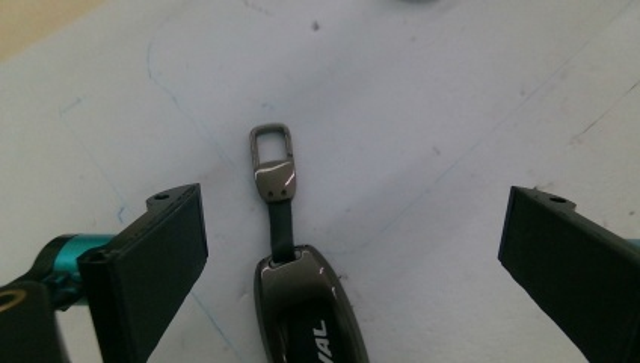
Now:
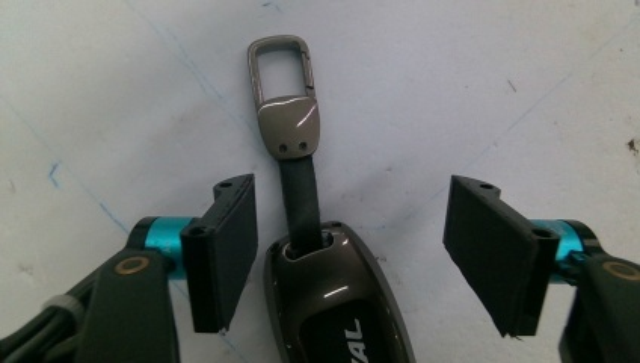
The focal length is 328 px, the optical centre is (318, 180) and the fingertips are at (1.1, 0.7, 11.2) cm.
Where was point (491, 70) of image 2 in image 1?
[420, 140]
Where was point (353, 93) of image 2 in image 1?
[321, 158]
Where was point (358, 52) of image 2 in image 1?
[324, 132]
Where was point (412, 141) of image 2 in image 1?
[365, 190]
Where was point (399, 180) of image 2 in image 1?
[355, 218]
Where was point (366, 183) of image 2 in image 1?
[331, 220]
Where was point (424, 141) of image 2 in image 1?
[374, 190]
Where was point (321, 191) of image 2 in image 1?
[297, 225]
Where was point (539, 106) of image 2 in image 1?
[459, 164]
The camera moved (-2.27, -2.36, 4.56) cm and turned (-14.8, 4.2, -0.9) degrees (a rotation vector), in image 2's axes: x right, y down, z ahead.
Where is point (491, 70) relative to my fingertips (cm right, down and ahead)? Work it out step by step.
Same point in image 1: (420, 140)
Lens distortion: small
Corrected for the turn = (420, 140) rotated by (14.8, -4.2, 0.9) degrees = (401, 52)
Parallax in x = 401 - 491 = -90 px
Pixels from centre = 401 - 318 = 83 px
Depth = (focal length × move right - pixels from centre × move ahead) / parallax = (328 × (-2.27) - 83 × 4.56) / (-90) = (-744.56 - 378.48) / (-90) = -1123.04 / (-90) = 12.5 cm
Right of the camera = (x - centre x) × depth / focal length = (491 - 318) × 12.5 / 328 = 6.6 cm
Down from the camera = (y - centre y) × depth / focal length = (70 - 180) × 12.5 / 328 = -4.2 cm
From the fingertips = (right, down, depth) - fingertips = (6.6, -4.2, 12.5) - (1.1, 0.7, 11.2) = (5.5, -4.9, 1.3) cm
Between the fingers? no
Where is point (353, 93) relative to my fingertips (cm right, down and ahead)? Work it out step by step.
Same point in image 1: (321, 158)
Lens distortion: small
Corrected for the turn = (321, 158) rotated by (14.8, -4.2, 0.9) degrees = (297, 69)
Parallax in x = 297 - 353 = -56 px
Pixels from centre = 297 - 318 = -21 px
Depth = (focal length × move right - pixels from centre × move ahead) / parallax = (328 × (-2.27) - (-21) × 4.56) / (-56) = (-744.56 - (-95.76)) / (-56) = -648.8 / (-56) = 11.6 cm
Right of the camera = (x - centre x) × depth / focal length = (353 - 318) × 11.6 / 328 = 1.2 cm
Down from the camera = (y - centre y) × depth / focal length = (93 - 180) × 11.6 / 328 = -3.1 cm
From the fingertips = (right, down, depth) - fingertips = (1.2, -3.1, 11.6) - (1.1, 0.7, 11.2) = (0.1, -3.8, 0.4) cm
Between the fingers? no
